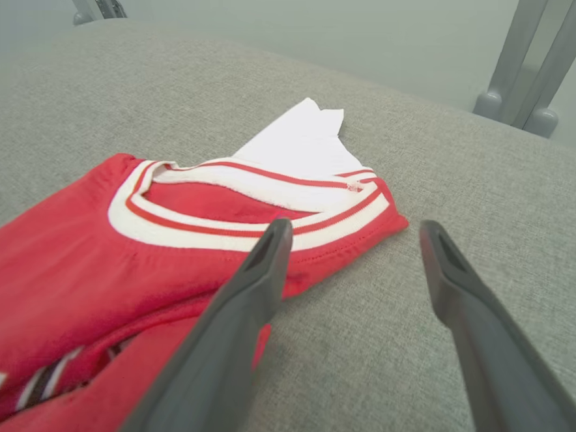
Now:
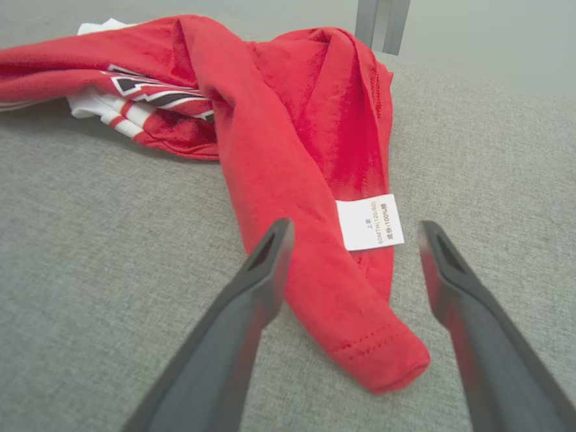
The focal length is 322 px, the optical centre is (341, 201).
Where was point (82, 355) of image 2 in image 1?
out of view
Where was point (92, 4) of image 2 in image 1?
[187, 72]
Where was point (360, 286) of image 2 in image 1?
out of view
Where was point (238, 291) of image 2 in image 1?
on the gripper
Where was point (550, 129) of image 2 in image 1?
out of view
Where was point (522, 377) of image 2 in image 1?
on the gripper
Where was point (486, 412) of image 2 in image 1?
on the gripper
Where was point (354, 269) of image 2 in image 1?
out of view
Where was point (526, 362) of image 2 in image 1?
on the gripper
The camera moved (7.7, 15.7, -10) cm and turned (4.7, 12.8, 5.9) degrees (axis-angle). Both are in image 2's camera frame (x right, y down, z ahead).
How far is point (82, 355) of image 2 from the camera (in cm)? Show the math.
In image 1: out of view, so can't triangulate
Depth by eye ≈ 12.2 cm
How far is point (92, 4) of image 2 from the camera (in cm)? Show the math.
In image 1: (187, 72)
Lens distortion: too large to triangulate
Depth by eye ≈ 37.0 cm
